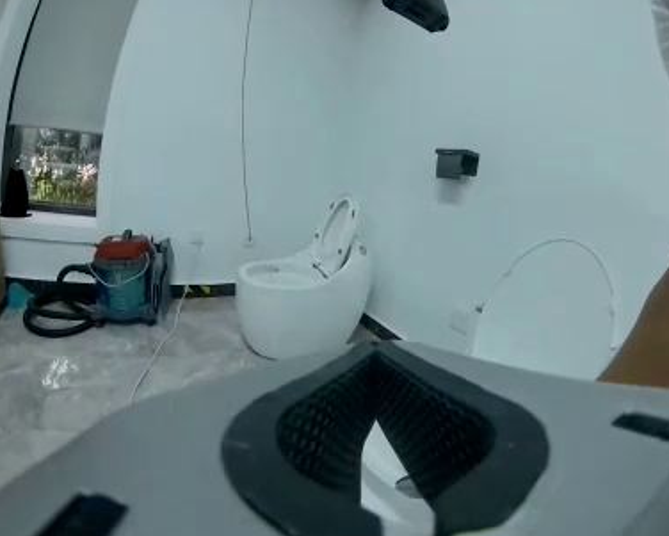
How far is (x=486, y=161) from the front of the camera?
3.211 ft

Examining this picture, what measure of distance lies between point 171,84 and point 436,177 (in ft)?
5.293

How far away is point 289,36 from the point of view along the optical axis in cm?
142.7

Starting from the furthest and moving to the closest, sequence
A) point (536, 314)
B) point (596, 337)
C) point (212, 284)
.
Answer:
point (212, 284) → point (536, 314) → point (596, 337)

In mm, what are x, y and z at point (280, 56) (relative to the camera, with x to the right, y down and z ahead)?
(-412, -1404, 1463)

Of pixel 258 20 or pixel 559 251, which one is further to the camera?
pixel 258 20

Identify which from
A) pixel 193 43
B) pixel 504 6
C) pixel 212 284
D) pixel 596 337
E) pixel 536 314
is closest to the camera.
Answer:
pixel 596 337

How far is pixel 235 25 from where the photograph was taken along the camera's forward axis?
126.2 centimetres

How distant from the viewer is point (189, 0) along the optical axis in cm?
106.6

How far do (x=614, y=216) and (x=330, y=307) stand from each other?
1184mm

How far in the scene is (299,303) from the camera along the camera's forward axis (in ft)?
3.976

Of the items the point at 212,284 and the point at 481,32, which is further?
the point at 212,284

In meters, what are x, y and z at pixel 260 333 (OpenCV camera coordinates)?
(-0.342, 0.310, 1.267)

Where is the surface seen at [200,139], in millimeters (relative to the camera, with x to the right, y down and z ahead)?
(-854, -753, 1469)

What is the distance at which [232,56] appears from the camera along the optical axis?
1341 mm

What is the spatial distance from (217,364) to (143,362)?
341 millimetres

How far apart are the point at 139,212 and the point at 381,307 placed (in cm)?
157.3

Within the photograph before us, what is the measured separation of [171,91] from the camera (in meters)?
1.277

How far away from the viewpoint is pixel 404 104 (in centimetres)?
133.9

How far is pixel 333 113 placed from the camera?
177.5 cm

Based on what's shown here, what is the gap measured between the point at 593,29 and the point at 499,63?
17.09 inches

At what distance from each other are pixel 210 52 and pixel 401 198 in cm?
150.1

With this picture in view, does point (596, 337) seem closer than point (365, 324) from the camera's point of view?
Yes
